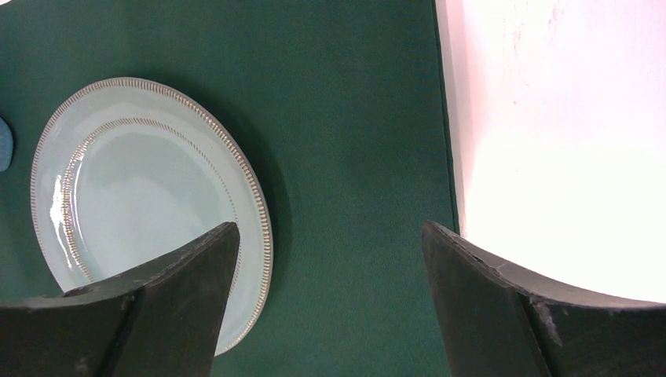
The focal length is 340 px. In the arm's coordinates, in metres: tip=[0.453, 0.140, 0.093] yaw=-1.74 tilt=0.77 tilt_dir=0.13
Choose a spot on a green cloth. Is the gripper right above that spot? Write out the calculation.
Green cloth: pixel (312, 74)
Spot straight below the gripper: (360, 198)
Error right in the image ≈ -0.031 m
Error up in the image ≈ 0.078 m
Image right, in the arm's axes = (cos(yaw), sin(yaw)) = (cos(-1.74), sin(-1.74)) = (-0.168, -0.986)
Image up, in the arm's axes = (-sin(yaw), cos(yaw)) = (0.986, -0.168)
Move = error right * image right + error up * image up = -0.031 * (-0.168, -0.986) + 0.078 * (0.986, -0.168) = (0.082, 0.017) m
New position = tip + move = (0.453, 0.140) + (0.082, 0.017) = (0.535, 0.157) m
Length of the move = sqrt(0.082^2 + 0.017^2) = 0.084 m
Lined up (within 0.02 m)? 0.084 >= 0.02, so no
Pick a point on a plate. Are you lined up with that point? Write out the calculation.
Plate: pixel (142, 178)
Spot straight below the gripper: (360, 198)
Error right in the image ≈ -0.169 m
Error up in the image ≈ 0.008 m
Image right, in the arm's axes = (cos(yaw), sin(yaw)) = (cos(-1.74), sin(-1.74)) = (-0.168, -0.986)
Image up, in the arm's axes = (-sin(yaw), cos(yaw)) = (0.986, -0.168)
Move = error right * image right + error up * image up = -0.169 * (-0.168, -0.986) + 0.008 * (0.986, -0.168) = (0.036, 0.165) m
New position = tip + move = (0.453, 0.140) + (0.036, 0.165) = (0.489, 0.305) m
Length of the move = sqrt(0.036^2 + 0.165^2) = 0.169 m
Lined up (within 0.02 m)? 0.169 >= 0.02, so no
